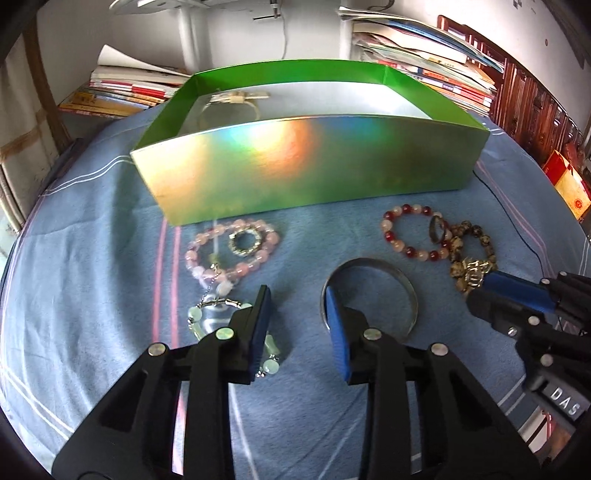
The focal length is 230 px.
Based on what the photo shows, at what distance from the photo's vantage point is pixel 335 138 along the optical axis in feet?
0.40

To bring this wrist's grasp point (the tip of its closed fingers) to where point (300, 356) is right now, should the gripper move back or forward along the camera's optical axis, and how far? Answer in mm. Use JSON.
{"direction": "back", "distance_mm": 23}

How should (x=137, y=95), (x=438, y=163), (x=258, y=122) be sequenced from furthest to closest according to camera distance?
(x=137, y=95) → (x=438, y=163) → (x=258, y=122)

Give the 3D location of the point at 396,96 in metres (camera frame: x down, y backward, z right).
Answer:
(-0.191, -0.248, 0.139)

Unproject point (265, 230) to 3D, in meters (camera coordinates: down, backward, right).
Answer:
(-0.003, -0.153, -0.020)

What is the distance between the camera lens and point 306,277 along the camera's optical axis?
0.14 m

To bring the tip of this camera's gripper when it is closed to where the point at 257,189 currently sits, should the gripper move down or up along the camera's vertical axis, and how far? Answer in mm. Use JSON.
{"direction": "up", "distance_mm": 64}

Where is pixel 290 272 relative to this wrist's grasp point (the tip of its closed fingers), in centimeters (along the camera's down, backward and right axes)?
(-1.2, -0.7, -0.2)

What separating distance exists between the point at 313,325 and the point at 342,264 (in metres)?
0.04

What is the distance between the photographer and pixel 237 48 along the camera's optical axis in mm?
387

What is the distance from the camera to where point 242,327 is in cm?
8.4

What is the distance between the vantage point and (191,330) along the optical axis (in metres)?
0.11

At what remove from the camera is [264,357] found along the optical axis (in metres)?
0.11

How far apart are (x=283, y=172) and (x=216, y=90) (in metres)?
0.20

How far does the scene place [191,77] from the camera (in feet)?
0.67

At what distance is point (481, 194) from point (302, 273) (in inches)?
8.40

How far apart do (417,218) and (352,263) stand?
0.07 m

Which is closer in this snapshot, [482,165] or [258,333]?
[258,333]

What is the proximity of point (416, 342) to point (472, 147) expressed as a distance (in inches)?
6.28

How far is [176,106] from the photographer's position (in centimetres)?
16.6

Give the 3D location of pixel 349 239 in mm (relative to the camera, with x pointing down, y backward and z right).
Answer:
(3, -151, 37)

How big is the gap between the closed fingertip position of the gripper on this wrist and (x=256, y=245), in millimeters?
40

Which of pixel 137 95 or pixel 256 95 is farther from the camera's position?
pixel 137 95

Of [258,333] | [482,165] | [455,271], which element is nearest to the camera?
[258,333]

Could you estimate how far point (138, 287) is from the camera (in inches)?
5.05
